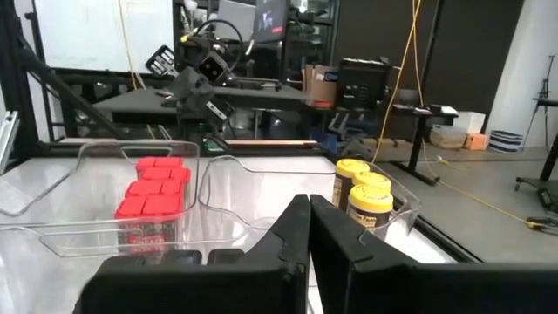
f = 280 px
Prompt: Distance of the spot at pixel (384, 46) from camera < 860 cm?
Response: Yes.

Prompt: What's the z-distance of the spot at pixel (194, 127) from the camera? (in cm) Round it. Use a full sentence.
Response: The spot at pixel (194, 127) has a depth from the camera of 73 cm.

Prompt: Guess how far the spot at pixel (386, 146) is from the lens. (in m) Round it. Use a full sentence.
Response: The spot at pixel (386, 146) has a depth from the camera of 4.30 m.

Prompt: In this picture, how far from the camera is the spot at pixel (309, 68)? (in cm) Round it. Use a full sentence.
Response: The spot at pixel (309, 68) lies at roughly 258 cm from the camera.

